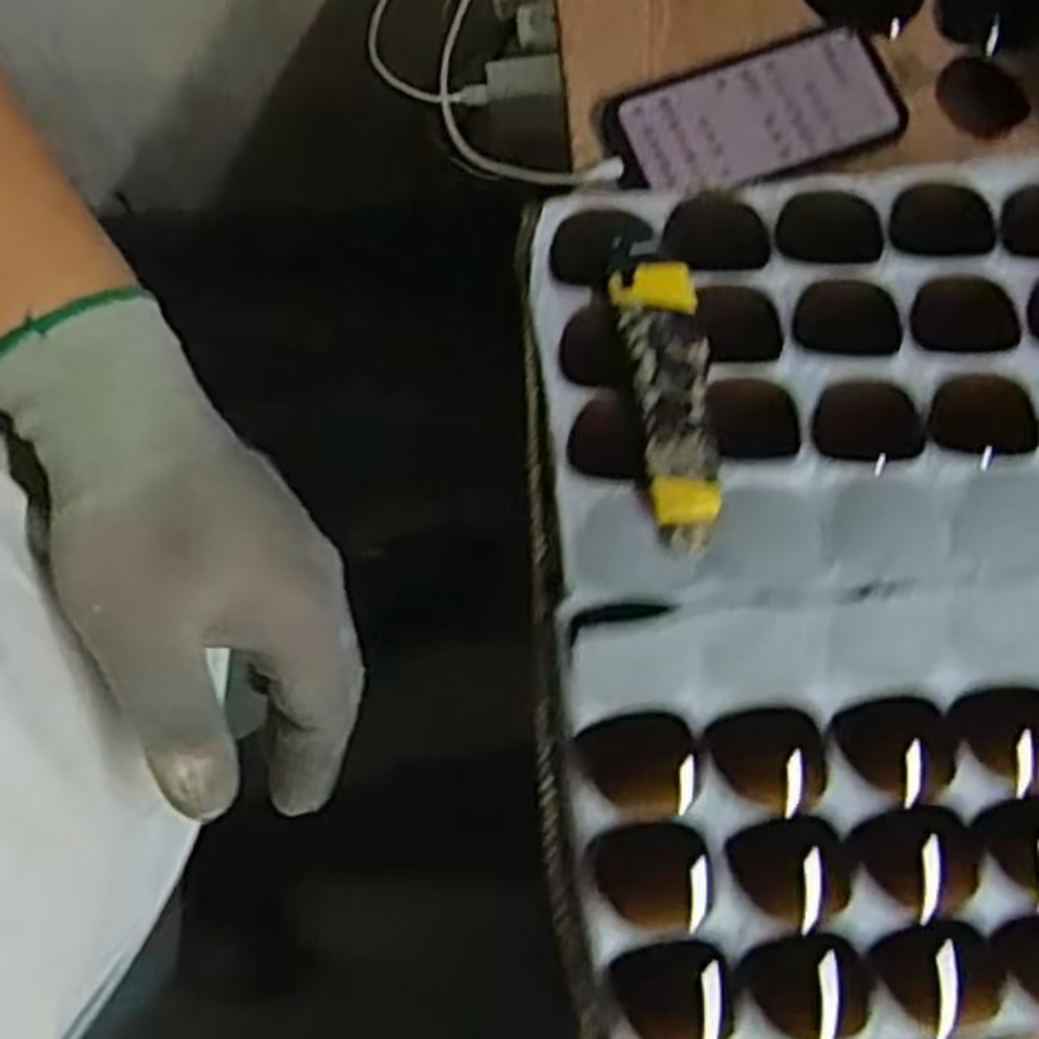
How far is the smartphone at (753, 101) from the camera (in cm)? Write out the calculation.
Edge pixels: (620, 178), (896, 85)
Physical size across the view ≈ 16.5 cm
Size in the image = √((896 − 620)² + (178 − 85)²) = 291 px
Focal length ≈ 1040 px
Depth = focal length × physical size ÷ size in the image = 1040 × 16.5 ÷ 291 = 59.0 cm
